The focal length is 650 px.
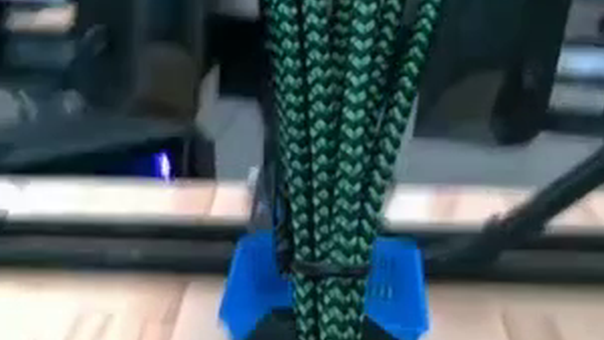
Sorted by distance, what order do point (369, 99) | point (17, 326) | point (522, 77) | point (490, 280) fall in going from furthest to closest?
point (490, 280), point (17, 326), point (522, 77), point (369, 99)

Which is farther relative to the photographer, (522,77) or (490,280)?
(490,280)

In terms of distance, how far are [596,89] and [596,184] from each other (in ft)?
1.363

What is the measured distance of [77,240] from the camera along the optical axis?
63.9 centimetres

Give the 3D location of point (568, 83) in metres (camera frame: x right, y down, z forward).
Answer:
(0.064, -0.020, 0.162)

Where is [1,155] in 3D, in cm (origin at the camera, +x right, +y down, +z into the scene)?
(-55.7, -2.6, 117.8)

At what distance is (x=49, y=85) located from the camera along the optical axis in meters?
0.165

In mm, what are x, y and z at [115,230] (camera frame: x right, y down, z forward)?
(-188, 61, 644)

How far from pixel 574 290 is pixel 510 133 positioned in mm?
496

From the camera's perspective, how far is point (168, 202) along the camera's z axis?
71.4 cm

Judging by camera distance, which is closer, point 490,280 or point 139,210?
point 490,280

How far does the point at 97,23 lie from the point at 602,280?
567 millimetres

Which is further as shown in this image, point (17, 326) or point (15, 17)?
point (17, 326)

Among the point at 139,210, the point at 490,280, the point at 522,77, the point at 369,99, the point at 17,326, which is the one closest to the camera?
the point at 369,99

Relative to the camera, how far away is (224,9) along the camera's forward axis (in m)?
0.162

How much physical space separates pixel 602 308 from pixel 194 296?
0.357 metres

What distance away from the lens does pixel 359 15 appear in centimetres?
9.3

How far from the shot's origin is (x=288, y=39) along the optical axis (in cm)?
9.4

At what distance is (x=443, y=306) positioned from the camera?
22.37 inches

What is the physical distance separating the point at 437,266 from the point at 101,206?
36.2 cm

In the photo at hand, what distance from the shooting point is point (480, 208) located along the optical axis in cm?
72.1

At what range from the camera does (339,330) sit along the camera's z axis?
0.090 meters

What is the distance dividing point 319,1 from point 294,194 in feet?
0.089
